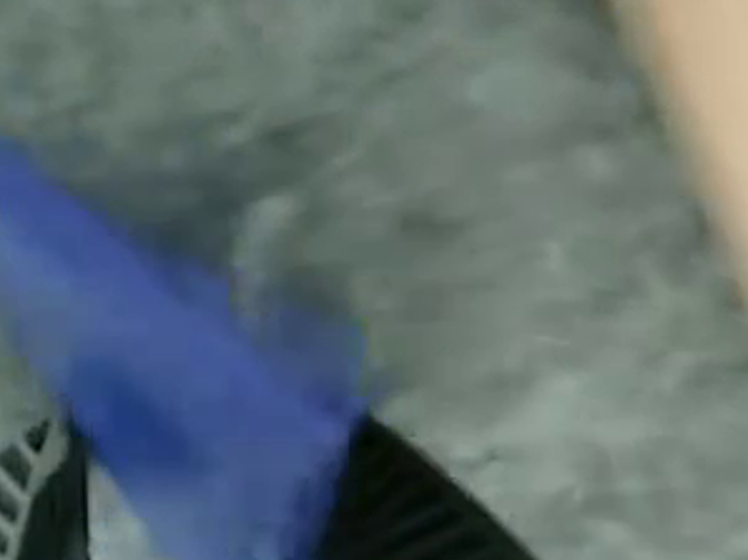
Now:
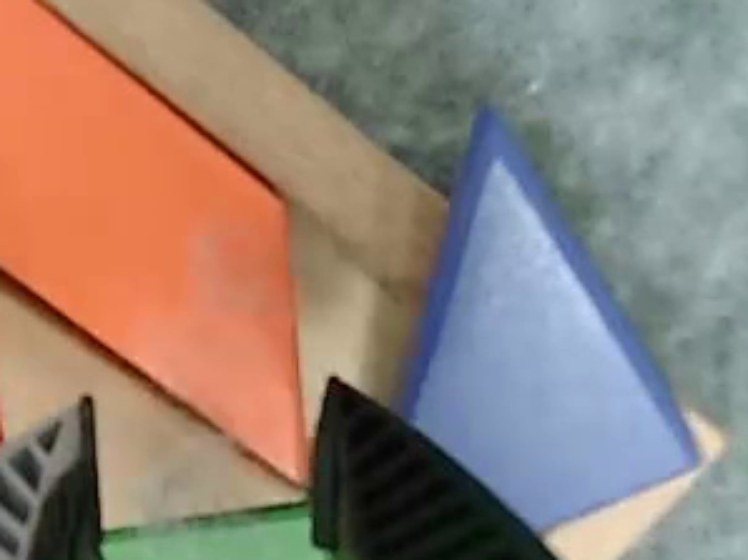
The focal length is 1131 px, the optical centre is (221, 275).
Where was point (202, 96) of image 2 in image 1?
out of view
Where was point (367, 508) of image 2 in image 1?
on the gripper
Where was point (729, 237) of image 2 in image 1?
out of view
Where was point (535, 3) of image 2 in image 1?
out of view
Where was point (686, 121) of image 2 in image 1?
out of view
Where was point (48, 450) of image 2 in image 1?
on the gripper
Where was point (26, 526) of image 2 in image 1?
on the gripper
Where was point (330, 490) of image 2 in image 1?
on the gripper
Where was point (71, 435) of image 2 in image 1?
on the gripper
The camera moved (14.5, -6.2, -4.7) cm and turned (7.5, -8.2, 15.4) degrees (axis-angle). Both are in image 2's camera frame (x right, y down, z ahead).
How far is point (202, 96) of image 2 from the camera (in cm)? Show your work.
Same point in image 1: out of view, so can't triangulate
Estimated depth ≈ 12.1 cm
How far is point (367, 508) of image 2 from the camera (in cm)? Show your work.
Same point in image 1: it moves with the camera, so can't triangulate
Estimated depth ≈ 10.6 cm
